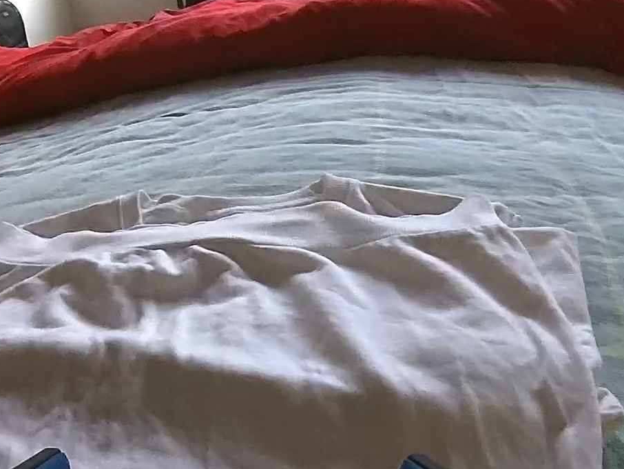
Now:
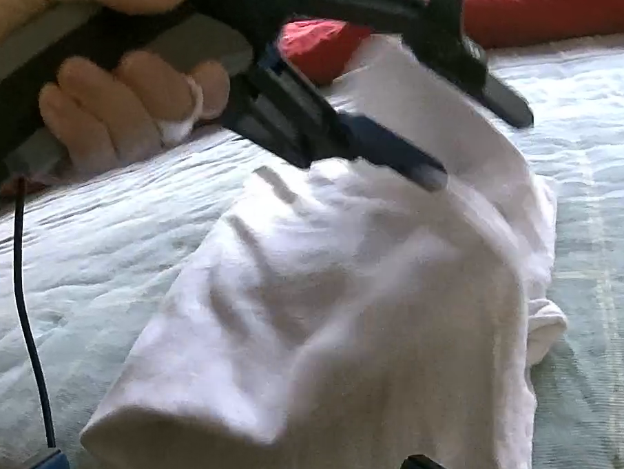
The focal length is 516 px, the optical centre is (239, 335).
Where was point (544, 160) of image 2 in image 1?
[547, 203]
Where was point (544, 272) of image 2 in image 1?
[594, 354]
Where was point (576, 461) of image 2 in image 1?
out of view
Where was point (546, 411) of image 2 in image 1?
out of view
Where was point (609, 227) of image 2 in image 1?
out of view
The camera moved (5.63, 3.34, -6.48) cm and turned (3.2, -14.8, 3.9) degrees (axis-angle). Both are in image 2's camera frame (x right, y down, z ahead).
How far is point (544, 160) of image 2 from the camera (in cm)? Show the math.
Match in image 1: (547, 203)
Lens distortion: too large to triangulate
Depth by eye ≈ 30.8 cm
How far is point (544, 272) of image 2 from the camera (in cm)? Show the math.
Match in image 1: (594, 354)
Lens distortion: too large to triangulate
Depth by eye ≈ 20.2 cm
